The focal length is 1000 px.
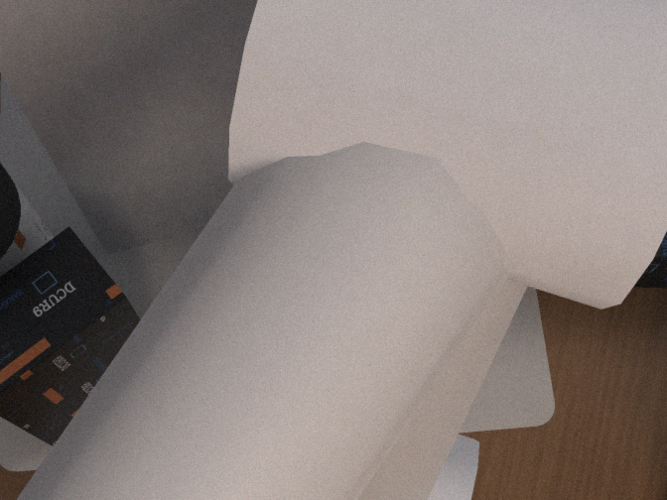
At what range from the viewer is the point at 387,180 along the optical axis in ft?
0.867

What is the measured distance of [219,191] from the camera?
69.4 cm

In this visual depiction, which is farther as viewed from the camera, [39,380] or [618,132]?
[39,380]

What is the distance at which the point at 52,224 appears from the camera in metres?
0.753

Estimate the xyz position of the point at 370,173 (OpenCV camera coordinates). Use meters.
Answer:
(0.010, -0.020, 0.265)

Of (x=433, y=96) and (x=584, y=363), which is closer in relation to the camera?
(x=433, y=96)

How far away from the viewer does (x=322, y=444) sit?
0.872 ft

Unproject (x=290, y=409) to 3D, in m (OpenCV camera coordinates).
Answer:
(-0.011, 0.042, 0.262)

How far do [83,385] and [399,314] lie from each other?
1.382 feet

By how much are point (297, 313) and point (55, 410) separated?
1.389 feet

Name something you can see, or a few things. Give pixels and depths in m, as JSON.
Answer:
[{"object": "box", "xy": [39, 336], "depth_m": 0.561}]

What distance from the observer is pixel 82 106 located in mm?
535

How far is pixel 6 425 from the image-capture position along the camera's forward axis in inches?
27.72

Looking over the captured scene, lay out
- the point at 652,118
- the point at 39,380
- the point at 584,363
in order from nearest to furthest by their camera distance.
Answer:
the point at 652,118, the point at 39,380, the point at 584,363

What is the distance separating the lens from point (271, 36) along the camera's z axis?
0.850 ft

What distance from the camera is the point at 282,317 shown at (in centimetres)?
26.3

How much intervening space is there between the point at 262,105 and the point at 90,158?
350 millimetres

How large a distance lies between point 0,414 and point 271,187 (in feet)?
1.203
